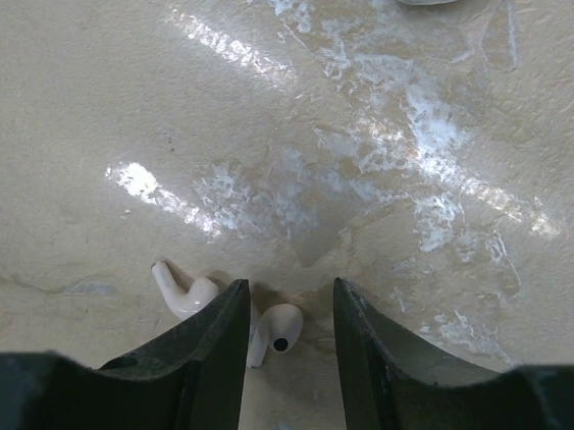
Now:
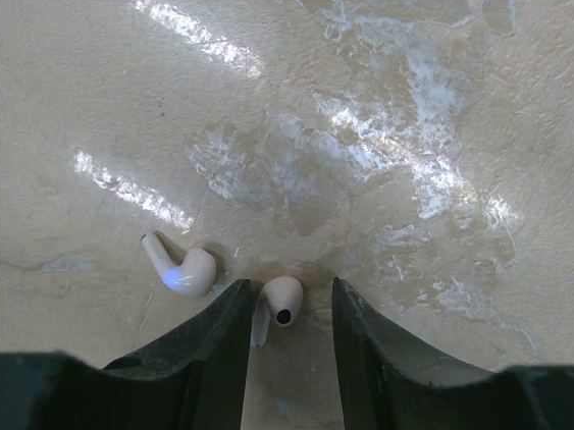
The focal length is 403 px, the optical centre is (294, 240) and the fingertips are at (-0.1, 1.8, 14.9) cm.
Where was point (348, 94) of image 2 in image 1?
[348, 129]
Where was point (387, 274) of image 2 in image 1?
[389, 306]
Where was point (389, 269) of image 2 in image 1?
[391, 301]
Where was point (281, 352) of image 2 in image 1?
[283, 378]
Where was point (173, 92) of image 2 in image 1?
[182, 129]
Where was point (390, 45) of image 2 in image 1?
[390, 81]
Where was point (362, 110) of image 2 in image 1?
[362, 145]
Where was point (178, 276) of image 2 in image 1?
[185, 304]
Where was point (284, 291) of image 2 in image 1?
[285, 317]
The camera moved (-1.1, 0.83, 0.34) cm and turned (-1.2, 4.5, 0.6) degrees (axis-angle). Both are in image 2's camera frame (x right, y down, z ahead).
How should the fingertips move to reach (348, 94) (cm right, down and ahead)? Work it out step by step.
Match in image 1: (348, 129)
Lens distortion: small
Without the rotation = (348, 129) rotated by (1.2, -4.5, -0.6) degrees = (315, 120)
Disparity in x = 315 - 348 = -33 px
Pixels from centre = 315 - 294 = 21 px
Depth = (focal length * move right - pixels from centre * move ahead) / disparity = (403 * (-1.1) - 21 * 0.34) / (-33) = (-443.3 - 7.14) / (-33) = -450.44 / (-33) = 13.6 cm
Right of the camera = (x - centre x) * depth / focal length = (348 - 294) * 13.6 / 403 = 1.8 cm
Down from the camera = (y - centre y) * depth / focal length = (94 - 240) * 13.6 / 403 = -4.9 cm
Offset = (right, down, depth) - fingertips = (1.8, -4.9, 13.6) - (-0.1, 1.8, 14.9) = (1.9, -6.7, -1.3) cm
Between the fingers? no
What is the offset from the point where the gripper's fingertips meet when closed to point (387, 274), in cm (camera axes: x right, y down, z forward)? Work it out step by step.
Match in image 1: (389, 306)
Lens distortion: small
Without the rotation = (389, 306) rotated by (1.2, -4.5, -0.6) degrees = (357, 296)
Disparity in x = 357 - 387 = -30 px
Pixels from centre = 357 - 294 = 63 px
Depth = (focal length * move right - pixels from centre * move ahead) / disparity = (403 * (-1.1) - 63 * 0.34) / (-30) = (-443.3 - 21.42) / (-30) = -464.72 / (-30) = 15.5 cm
Right of the camera = (x - centre x) * depth / focal length = (387 - 294) * 15.5 / 403 = 3.6 cm
Down from the camera = (y - centre y) * depth / focal length = (274 - 240) * 15.5 / 403 = 1.3 cm
Offset = (right, down, depth) - fingertips = (3.6, 1.3, 15.5) - (-0.1, 1.8, 14.9) = (3.7, -0.5, 0.6) cm
Between the fingers? maybe
